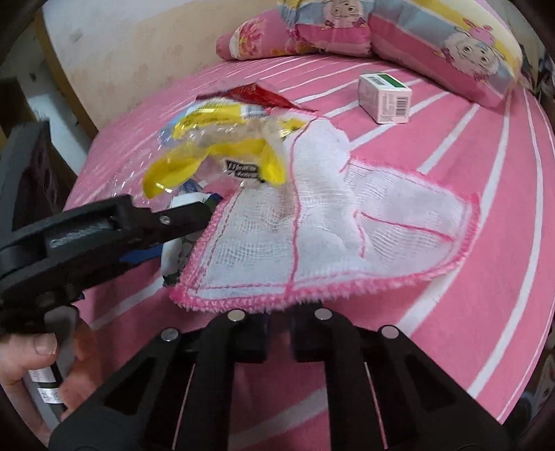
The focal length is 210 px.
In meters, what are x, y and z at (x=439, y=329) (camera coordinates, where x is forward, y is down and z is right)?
(0.078, 0.056, 0.084)

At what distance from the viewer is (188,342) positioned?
0.069m

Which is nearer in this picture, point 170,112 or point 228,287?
point 228,287

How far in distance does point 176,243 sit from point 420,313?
0.151 m

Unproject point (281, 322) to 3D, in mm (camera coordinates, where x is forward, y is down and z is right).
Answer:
(105, 53, 1)

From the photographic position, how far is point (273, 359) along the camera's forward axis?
0.305 ft

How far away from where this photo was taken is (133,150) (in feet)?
1.083

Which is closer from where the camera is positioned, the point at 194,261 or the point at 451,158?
the point at 194,261

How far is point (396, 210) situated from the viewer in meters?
0.117

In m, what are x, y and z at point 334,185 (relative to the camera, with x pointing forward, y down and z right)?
(0.116, -0.021, 0.031)

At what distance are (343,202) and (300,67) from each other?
45.8 cm

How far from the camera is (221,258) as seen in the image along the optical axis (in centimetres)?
10.6

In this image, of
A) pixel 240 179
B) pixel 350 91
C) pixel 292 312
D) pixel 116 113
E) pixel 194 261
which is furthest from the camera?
pixel 116 113

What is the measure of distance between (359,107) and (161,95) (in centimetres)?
86.7

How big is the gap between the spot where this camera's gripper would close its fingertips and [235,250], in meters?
0.039

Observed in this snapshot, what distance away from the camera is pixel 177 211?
0.381 feet

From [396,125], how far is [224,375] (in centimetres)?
25.5

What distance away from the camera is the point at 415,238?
0.101 m

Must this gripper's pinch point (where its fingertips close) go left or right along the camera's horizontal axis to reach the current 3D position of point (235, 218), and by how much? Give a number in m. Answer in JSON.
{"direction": "left", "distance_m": 0.026}

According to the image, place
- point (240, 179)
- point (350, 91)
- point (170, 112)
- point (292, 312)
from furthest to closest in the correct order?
point (170, 112), point (350, 91), point (240, 179), point (292, 312)

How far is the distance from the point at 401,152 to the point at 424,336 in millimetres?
153

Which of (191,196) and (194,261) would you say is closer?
(194,261)

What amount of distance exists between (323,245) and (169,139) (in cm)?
15.4

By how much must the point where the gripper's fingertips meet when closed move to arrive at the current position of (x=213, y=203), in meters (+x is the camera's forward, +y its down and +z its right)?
(0.012, -0.050, -0.045)

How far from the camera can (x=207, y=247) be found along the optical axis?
111mm

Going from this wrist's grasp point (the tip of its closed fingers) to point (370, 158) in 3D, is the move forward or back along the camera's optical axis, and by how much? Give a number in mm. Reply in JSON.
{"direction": "forward", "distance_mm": 38}

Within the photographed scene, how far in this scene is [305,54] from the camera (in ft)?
1.584
